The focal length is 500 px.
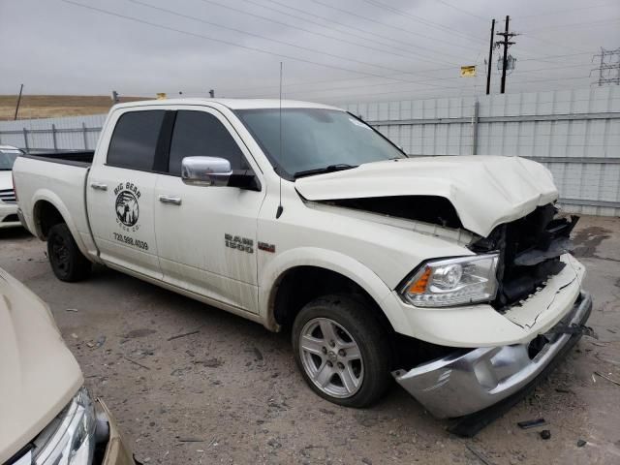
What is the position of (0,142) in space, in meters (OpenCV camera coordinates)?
(-14.77, -4.28, 23.77)

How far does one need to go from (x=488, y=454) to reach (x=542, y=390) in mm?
825

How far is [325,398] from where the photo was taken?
317cm

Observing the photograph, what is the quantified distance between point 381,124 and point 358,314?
912 cm

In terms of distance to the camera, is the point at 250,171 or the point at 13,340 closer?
the point at 13,340

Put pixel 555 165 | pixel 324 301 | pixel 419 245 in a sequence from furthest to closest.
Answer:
pixel 555 165 > pixel 324 301 > pixel 419 245

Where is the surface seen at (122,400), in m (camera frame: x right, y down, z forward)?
(-1.22, 1.09, 3.23)

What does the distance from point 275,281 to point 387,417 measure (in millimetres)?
1068

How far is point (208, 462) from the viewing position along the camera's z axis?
2641 mm

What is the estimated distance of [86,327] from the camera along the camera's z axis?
441cm

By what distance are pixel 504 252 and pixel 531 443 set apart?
3.48 feet

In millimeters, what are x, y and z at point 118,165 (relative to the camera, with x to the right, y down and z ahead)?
(-1733, -610, 4512)

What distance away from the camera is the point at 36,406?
4.91 ft

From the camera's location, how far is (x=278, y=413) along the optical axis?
121 inches

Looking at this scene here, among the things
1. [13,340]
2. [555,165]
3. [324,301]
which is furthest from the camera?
[555,165]

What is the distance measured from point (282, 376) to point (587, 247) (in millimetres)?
5355

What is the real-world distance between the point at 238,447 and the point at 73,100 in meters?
85.2

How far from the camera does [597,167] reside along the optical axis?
8.84 m

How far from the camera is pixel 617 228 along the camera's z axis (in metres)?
8.02

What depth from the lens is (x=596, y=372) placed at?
3.47 m

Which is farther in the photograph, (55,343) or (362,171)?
(362,171)

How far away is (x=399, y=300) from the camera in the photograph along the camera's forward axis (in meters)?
2.57
